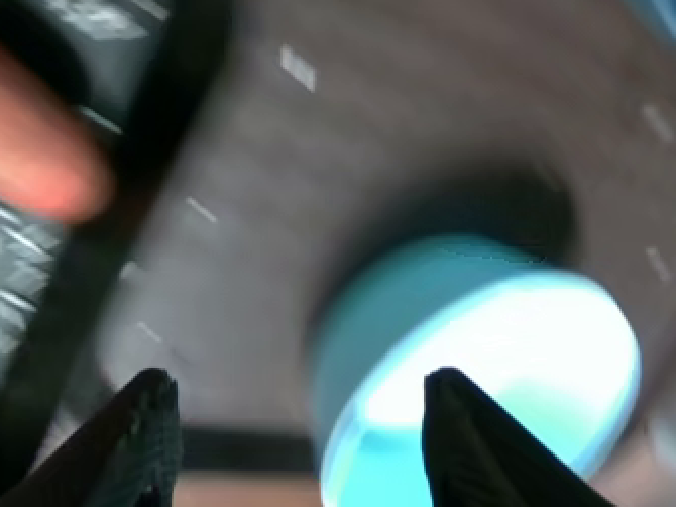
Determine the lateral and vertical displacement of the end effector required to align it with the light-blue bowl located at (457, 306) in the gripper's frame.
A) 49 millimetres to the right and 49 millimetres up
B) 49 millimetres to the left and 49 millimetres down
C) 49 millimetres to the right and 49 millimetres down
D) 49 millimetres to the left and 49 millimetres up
C

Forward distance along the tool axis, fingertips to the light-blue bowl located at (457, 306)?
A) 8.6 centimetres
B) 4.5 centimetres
A

